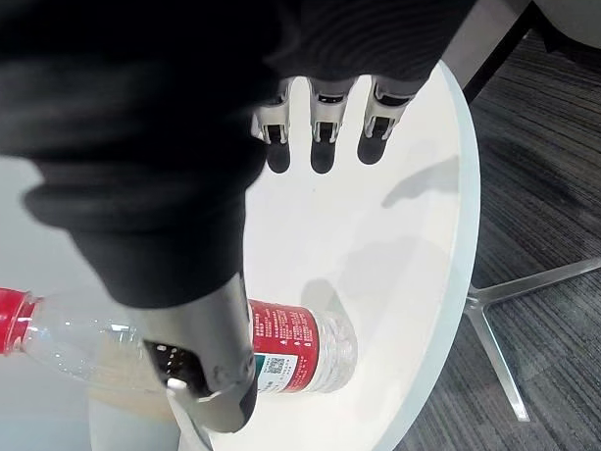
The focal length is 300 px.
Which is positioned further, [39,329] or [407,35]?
[39,329]

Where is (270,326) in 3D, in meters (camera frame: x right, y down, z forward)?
(-0.019, 0.062, 0.177)

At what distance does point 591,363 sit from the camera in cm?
52.7

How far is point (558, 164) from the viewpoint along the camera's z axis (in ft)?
2.29

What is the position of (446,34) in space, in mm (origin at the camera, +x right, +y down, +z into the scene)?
(33, -43, 69)

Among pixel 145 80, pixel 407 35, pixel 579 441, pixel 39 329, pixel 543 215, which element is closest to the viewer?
pixel 145 80

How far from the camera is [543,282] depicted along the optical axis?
629 millimetres

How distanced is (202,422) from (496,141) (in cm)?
99.5

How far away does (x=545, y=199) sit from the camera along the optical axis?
0.69 m

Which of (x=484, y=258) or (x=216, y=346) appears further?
(x=484, y=258)

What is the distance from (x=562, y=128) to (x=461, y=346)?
0.57 m

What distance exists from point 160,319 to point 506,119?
3.395 feet

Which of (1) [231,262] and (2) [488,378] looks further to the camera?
(2) [488,378]

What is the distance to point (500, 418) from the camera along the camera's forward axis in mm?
603

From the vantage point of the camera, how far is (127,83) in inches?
1.66

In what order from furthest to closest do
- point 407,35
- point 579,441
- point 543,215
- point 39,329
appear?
point 543,215 > point 579,441 > point 39,329 > point 407,35

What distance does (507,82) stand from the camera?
0.88 meters

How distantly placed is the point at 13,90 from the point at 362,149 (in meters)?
0.15

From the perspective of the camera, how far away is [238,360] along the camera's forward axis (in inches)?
3.03

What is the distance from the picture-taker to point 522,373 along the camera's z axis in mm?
603

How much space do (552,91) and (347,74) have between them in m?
0.98

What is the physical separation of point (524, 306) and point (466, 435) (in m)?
0.31

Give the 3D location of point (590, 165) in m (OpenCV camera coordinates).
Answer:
(0.621, -0.129, 0.643)
